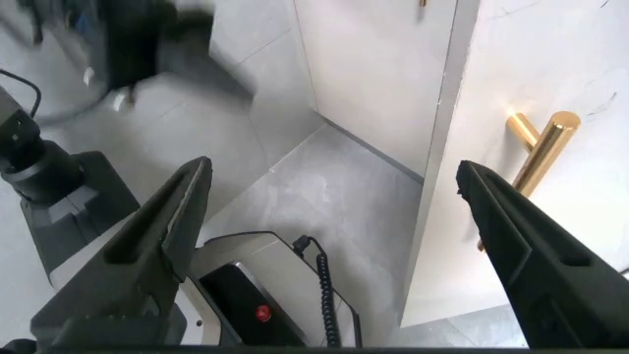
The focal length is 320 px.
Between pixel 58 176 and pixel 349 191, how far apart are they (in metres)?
0.715

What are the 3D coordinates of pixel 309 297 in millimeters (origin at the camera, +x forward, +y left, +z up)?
(605, 8, -228)

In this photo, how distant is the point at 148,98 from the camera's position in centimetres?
73.6

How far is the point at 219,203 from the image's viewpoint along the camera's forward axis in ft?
3.453

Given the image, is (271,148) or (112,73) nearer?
(112,73)

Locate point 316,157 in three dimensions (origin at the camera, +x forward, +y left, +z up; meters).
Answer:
(1.087, -0.013, 0.063)

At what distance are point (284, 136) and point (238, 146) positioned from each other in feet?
0.563

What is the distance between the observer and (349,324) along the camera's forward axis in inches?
22.86

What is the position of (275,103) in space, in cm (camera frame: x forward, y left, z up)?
(98.3, 11.4, 22.2)

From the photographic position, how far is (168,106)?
30.56 inches

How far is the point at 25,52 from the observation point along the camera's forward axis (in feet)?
1.842

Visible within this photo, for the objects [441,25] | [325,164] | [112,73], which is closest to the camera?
[112,73]

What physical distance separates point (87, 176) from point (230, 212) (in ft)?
1.805

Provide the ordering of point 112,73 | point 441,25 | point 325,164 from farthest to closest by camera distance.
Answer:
1. point 325,164
2. point 441,25
3. point 112,73

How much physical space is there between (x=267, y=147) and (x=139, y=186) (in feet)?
1.312

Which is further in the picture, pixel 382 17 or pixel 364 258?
pixel 364 258

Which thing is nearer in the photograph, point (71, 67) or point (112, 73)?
point (112, 73)

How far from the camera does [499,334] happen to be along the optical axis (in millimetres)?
720

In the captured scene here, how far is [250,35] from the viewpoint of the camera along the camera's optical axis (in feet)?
2.648

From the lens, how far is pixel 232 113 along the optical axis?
90.4 centimetres

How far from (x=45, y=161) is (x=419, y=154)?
2.448 ft

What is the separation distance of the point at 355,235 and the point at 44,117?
0.769 meters

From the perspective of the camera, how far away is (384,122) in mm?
825
